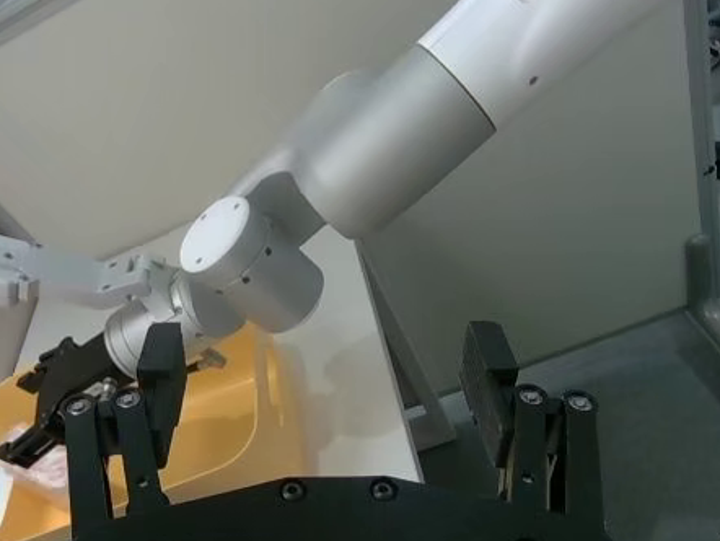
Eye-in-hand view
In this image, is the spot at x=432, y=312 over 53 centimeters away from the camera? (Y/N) Y
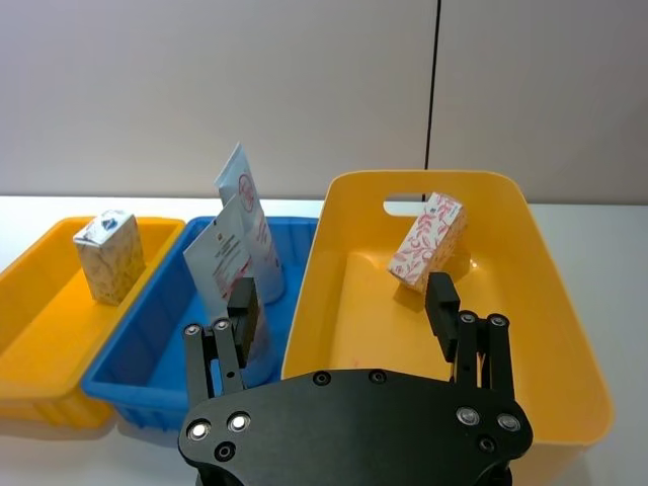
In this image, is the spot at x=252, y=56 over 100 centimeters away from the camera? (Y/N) N
